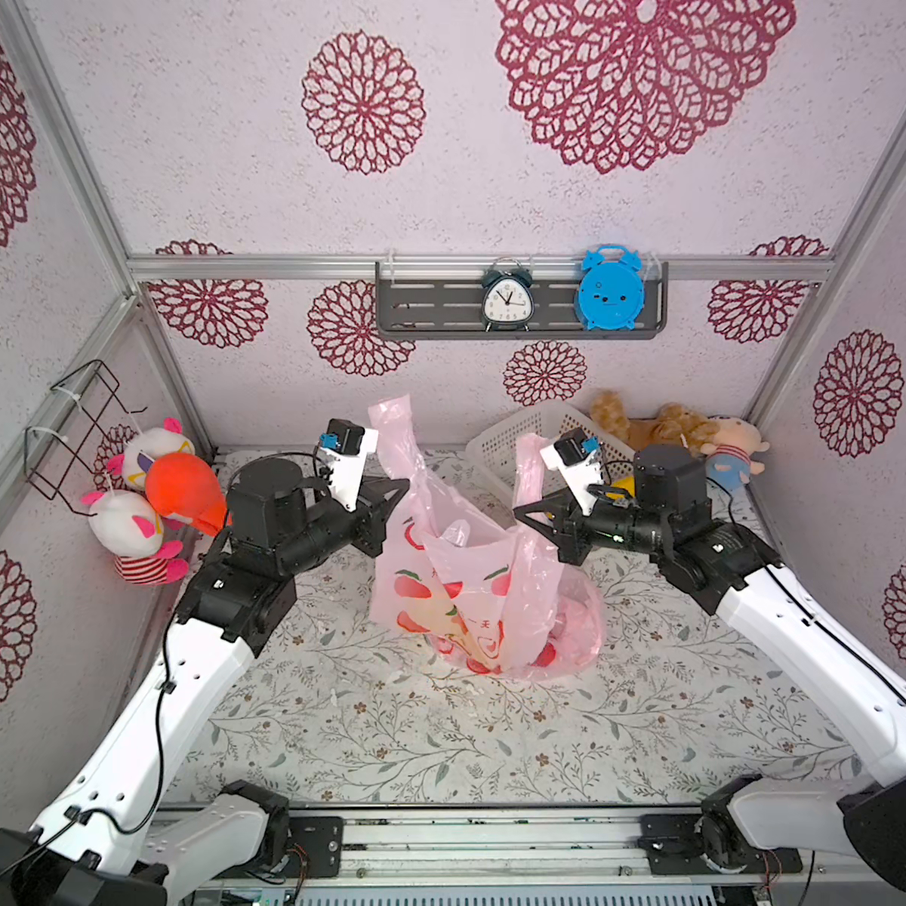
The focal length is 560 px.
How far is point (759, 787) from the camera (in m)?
0.666
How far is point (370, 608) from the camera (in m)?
0.808
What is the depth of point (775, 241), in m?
0.934
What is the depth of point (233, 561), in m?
0.540
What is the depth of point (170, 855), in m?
0.491
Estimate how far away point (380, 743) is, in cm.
84.4
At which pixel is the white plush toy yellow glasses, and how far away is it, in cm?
(146, 445), 97.2 cm
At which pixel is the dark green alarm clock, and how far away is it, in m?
(507, 301), 0.918 m
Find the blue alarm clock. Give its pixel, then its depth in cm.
(611, 288), 91.5 cm
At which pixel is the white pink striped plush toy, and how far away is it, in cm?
(124, 523), 83.9 cm
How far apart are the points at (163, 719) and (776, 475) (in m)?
1.173
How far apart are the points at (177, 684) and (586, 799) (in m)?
0.606
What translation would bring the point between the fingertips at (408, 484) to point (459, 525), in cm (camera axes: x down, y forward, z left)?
5.0, -3.1, -6.2
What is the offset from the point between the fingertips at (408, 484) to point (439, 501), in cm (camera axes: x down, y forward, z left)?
2.1, 7.4, -3.7
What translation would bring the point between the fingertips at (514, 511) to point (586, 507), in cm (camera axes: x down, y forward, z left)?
-0.5, -7.1, -7.3
